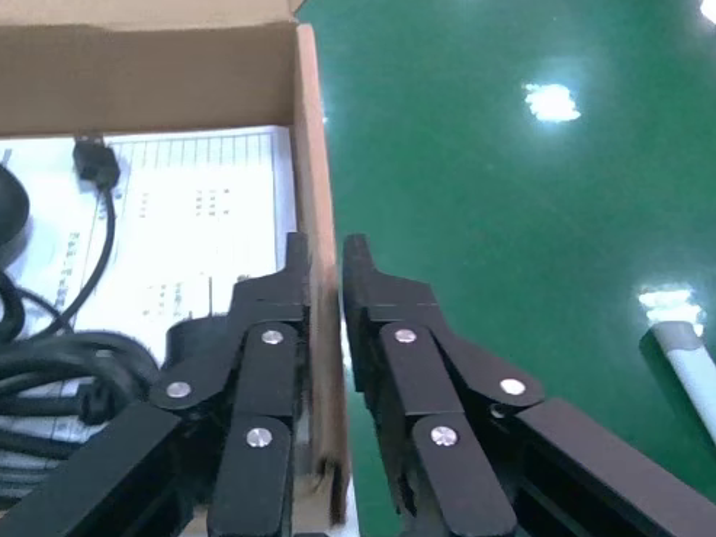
From where the camera stands, is the surface at (385, 37) or the surface at (703, 343) closer? -> The surface at (703, 343).
How far from the camera would you say the surface at (658, 111) is? -> 142 centimeters.
Compute the depth of the surface at (387, 216) in camera coordinates. -> 119 centimeters.
I'd like to know which is nearer the camera: the surface at (478, 296) or the surface at (397, 74). -> The surface at (478, 296).
What depth would a depth sensor at the camera report for the surface at (527, 186)? -> 127 centimeters.
Measure the straight-line distance from the surface at (478, 296) to the surface at (397, 74). -> 57 centimeters.
